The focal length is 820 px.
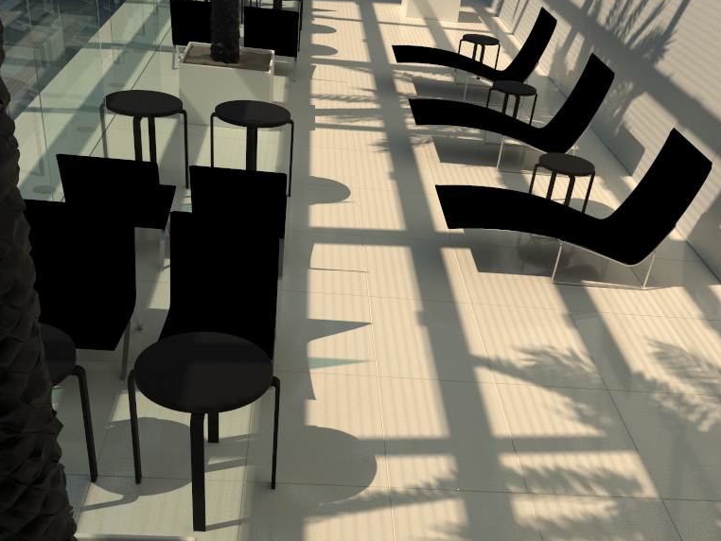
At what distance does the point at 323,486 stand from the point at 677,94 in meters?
6.86

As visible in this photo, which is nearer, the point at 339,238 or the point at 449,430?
the point at 449,430

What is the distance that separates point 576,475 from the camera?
4.84 metres

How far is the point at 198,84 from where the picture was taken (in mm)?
9618

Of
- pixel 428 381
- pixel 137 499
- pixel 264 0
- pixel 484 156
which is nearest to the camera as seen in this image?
pixel 137 499

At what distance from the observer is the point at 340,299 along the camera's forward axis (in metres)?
6.51

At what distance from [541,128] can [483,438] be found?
19.7ft

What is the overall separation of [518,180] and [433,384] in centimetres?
434

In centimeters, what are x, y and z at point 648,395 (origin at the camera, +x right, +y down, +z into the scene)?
(203, 87, 571)

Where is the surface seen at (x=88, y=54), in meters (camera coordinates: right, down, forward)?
(-2.10, -1.64, 6.83)

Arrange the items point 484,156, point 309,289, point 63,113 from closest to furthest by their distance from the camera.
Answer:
point 309,289 < point 63,113 < point 484,156

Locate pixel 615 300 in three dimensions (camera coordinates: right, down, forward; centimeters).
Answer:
(216, 25, 698)

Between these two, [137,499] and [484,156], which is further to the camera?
[484,156]

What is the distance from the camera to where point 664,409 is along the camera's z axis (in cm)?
558

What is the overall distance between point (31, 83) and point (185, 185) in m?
1.75

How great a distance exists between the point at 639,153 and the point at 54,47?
638cm

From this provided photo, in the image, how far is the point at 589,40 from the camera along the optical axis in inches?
490

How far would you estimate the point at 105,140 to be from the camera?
7.14 m

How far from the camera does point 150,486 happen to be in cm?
441

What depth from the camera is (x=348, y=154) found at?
9.48m

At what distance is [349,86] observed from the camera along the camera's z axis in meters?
11.9

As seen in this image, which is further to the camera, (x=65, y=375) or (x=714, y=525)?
(x=714, y=525)

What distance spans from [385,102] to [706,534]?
8028 millimetres
